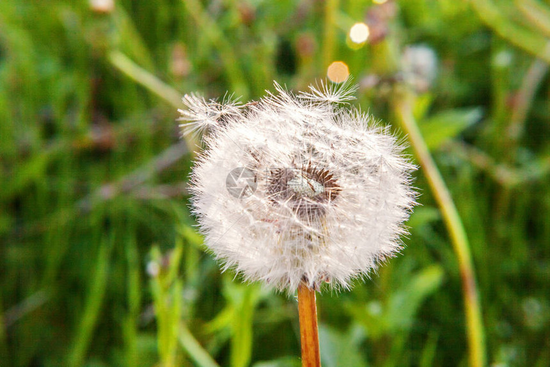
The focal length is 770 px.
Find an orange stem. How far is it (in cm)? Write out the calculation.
Position in the image: (308, 326)
Opposite edges: (304, 284), (312, 366)
Span in pixels = √((312 − 304)² + (366 − 284)²) = 82 px
Physical span ≈ 1.6 cm
Depth = focal length × physical span ÷ span in pixels = 770 × 1.6 ÷ 82 = 15.0 cm
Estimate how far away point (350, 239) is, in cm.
16.0
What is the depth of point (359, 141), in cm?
17.4
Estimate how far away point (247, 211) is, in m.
0.162
